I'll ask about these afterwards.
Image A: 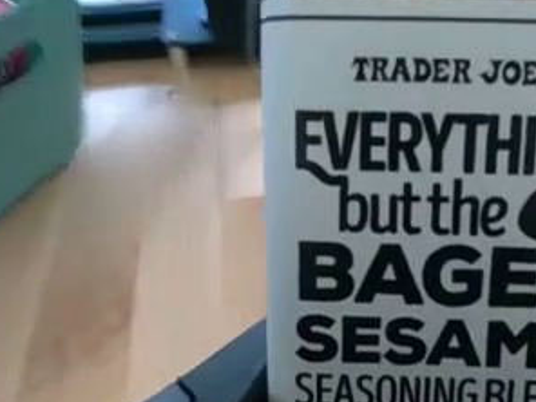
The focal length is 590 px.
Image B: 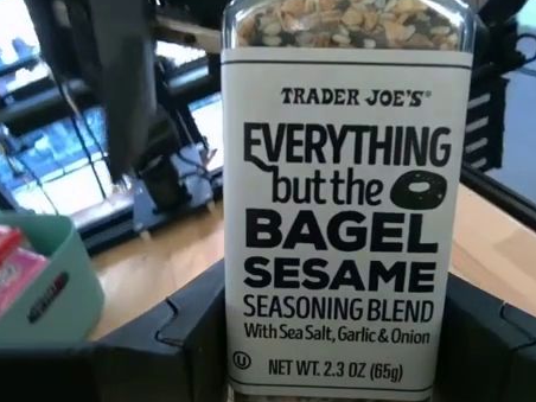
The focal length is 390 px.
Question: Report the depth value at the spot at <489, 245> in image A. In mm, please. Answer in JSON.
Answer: {"estimate_mm": 65}

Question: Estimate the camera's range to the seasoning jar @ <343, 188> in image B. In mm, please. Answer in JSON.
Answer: {"estimate_mm": 68}

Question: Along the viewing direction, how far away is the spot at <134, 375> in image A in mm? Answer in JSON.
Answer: {"estimate_mm": 279}

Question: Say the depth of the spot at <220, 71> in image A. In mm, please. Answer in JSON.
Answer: {"estimate_mm": 490}

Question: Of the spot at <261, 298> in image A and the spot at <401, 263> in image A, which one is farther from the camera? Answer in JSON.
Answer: {"estimate": "spot at <261, 298> in image A"}

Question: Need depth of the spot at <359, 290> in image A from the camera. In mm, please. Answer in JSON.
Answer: {"estimate_mm": 68}

